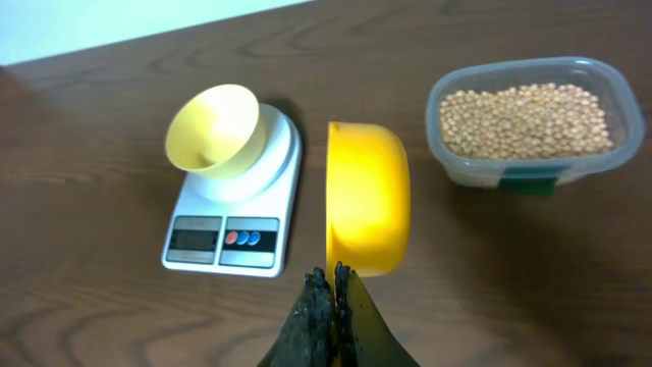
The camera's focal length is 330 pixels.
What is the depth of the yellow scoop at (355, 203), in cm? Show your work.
Actual span ~ 2.8 cm
Endpoints: (326, 203), (409, 203)
Span in pixels = 409 - 326 = 83 px
Depth = focal length * actual span / span in pixels = 330 * 2.8 / 83 = 11.1 cm
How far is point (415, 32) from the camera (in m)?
0.48
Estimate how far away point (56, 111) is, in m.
0.64
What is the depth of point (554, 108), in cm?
30.6
